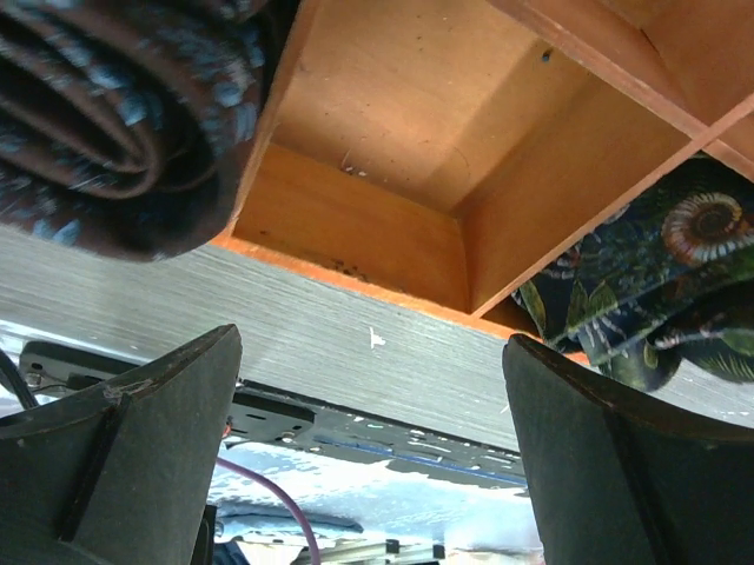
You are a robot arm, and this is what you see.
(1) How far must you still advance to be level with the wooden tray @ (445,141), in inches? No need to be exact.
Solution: Close to 2 inches.
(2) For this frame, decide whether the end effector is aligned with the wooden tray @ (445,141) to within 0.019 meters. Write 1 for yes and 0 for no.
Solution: 0
